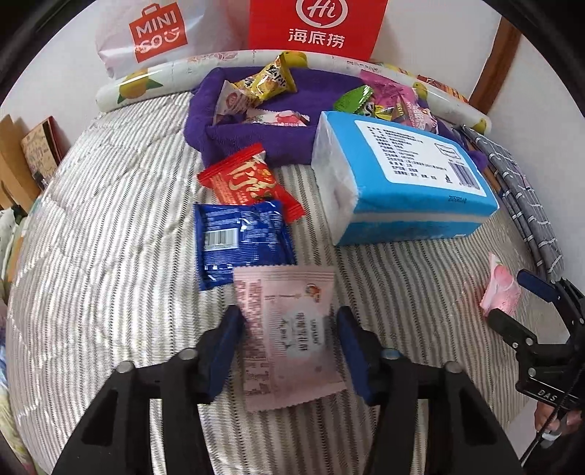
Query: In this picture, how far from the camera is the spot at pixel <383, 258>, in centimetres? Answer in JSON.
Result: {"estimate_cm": 15.4}
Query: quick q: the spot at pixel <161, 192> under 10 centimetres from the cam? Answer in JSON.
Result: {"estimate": false}
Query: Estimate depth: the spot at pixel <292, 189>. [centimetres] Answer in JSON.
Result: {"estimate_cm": 17.6}
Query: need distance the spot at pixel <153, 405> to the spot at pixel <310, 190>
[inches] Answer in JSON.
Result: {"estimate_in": 7.5}
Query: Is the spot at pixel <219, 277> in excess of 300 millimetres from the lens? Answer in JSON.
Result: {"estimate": false}
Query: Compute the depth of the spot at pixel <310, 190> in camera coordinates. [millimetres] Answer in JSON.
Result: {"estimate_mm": 177}
